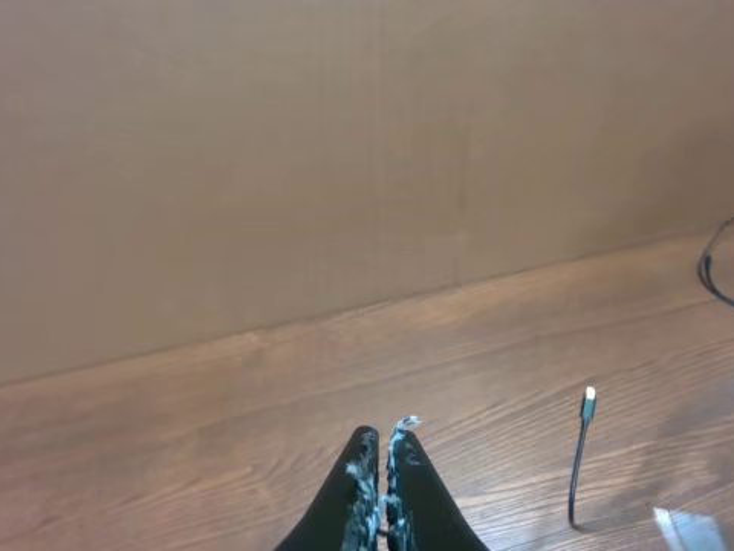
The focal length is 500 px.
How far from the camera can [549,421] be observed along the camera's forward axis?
707 mm

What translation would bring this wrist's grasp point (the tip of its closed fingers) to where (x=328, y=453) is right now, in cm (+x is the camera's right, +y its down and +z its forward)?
(-5.8, 21.6, 60.4)

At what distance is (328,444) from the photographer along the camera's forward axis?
712 millimetres

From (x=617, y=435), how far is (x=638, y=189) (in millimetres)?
453

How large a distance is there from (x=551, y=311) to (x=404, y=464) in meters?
0.85

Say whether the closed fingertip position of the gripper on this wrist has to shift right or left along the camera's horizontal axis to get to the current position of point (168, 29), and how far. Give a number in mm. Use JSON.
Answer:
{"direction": "left", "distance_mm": 224}

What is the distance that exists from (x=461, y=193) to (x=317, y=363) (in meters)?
0.36

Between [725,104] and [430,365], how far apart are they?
657 mm

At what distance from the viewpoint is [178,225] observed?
0.72m

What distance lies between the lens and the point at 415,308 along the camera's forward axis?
0.89m

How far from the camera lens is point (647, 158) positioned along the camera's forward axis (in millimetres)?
836

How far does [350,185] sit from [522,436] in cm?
44.0

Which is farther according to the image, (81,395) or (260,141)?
(81,395)

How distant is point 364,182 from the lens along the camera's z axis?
747 millimetres

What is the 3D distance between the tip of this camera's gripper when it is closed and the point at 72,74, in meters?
0.64

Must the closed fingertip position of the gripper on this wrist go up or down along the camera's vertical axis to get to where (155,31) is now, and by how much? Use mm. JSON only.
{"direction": "up", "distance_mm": 305}

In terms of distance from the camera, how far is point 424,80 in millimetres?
665

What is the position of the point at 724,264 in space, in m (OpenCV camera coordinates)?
(0.687, -0.022, 0.918)

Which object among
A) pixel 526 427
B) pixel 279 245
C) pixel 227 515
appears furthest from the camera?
pixel 279 245

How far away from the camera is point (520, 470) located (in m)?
0.66

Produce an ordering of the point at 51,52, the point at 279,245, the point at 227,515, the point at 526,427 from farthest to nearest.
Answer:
the point at 279,245 → the point at 526,427 → the point at 227,515 → the point at 51,52

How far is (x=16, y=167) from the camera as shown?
0.62 meters

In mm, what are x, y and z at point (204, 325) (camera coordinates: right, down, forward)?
(-275, 84, 855)

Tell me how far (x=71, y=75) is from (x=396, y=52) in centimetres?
38.1

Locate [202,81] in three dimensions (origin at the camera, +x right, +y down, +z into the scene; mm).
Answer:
(-197, -233, 605)

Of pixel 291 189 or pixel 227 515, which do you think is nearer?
pixel 227 515
